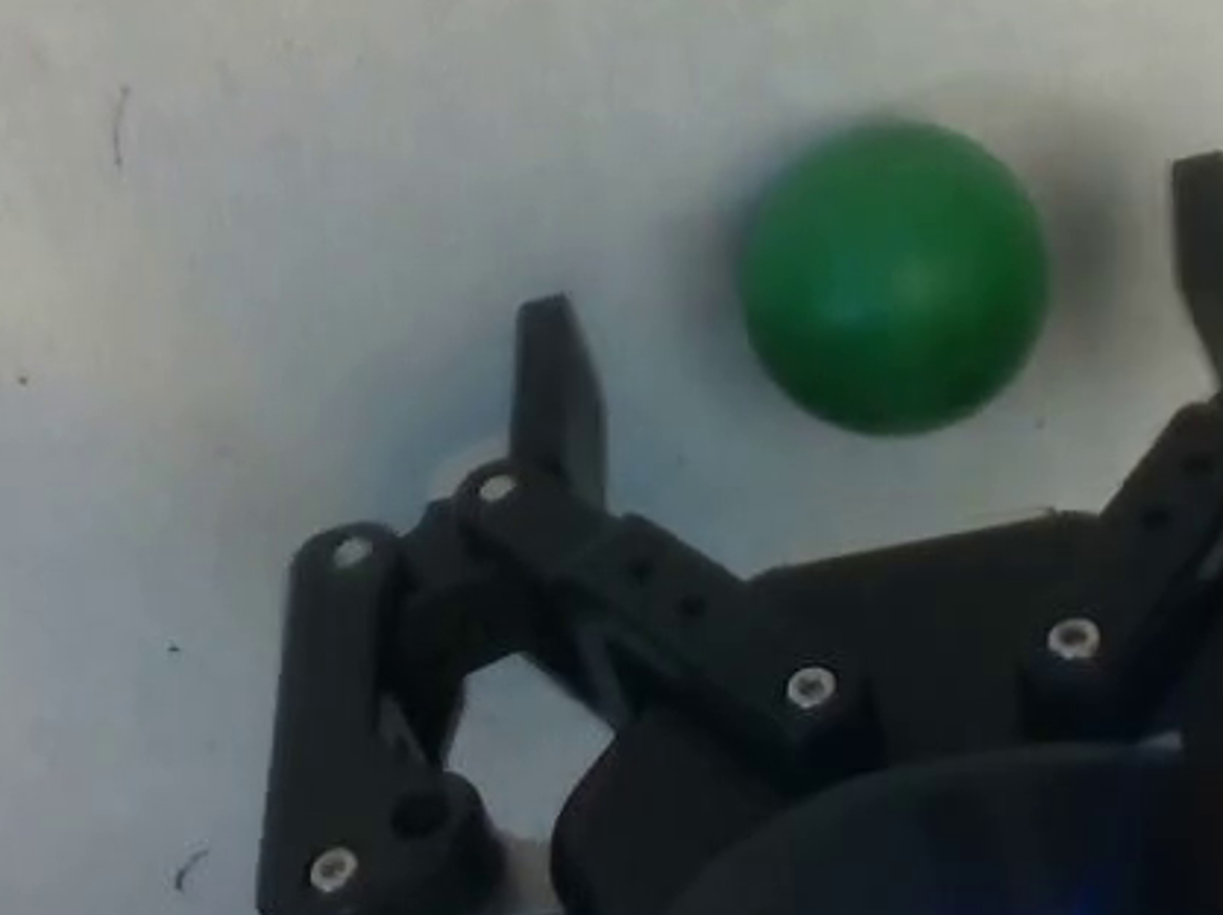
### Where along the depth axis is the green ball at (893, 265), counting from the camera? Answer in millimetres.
Around 235 mm.

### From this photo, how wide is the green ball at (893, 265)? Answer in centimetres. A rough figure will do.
Around 4 cm.

